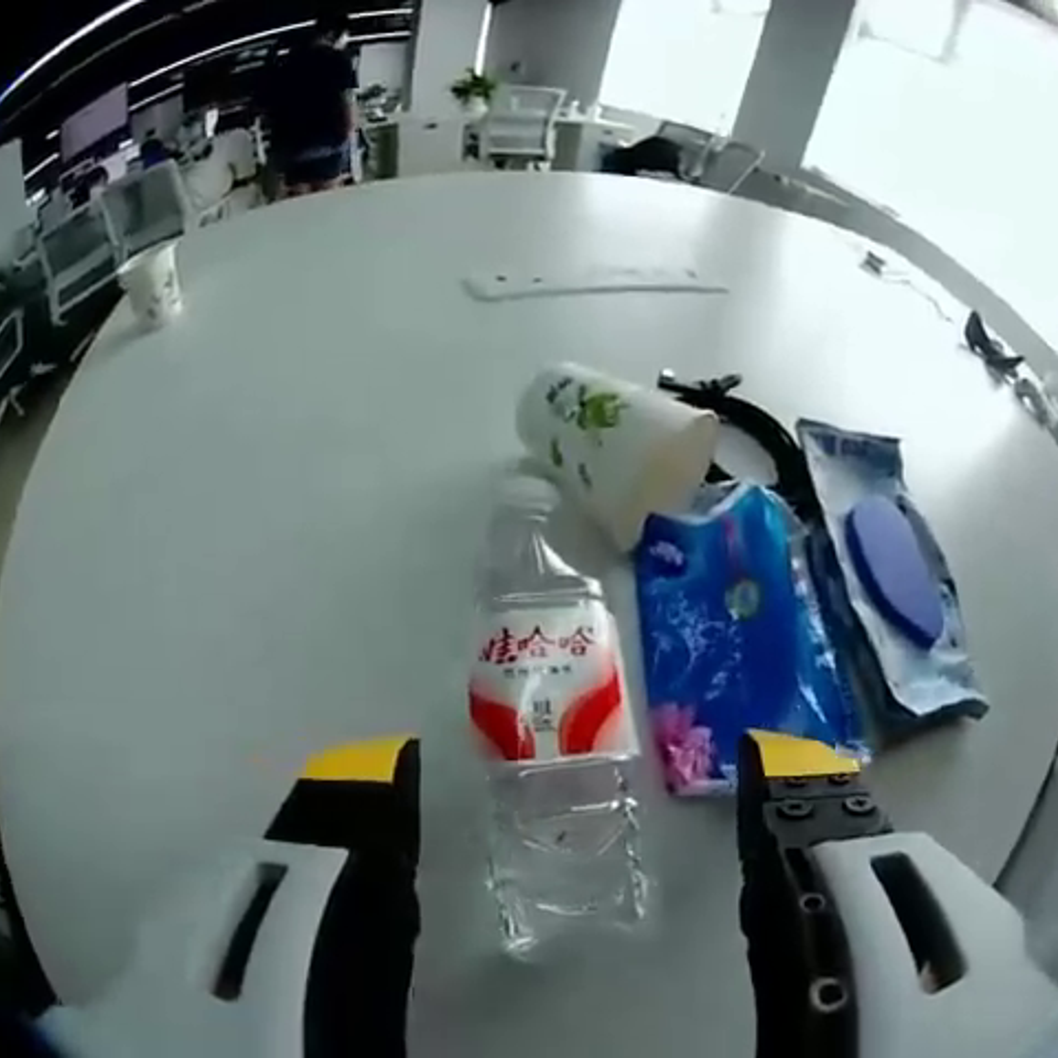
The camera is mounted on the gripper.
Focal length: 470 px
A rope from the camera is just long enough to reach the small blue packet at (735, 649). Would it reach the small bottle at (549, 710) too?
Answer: yes
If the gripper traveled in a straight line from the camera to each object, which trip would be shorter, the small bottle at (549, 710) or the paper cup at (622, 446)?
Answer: the small bottle
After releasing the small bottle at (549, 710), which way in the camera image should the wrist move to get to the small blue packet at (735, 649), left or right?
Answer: right
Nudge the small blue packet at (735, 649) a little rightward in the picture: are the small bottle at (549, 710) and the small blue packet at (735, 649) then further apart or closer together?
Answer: further apart
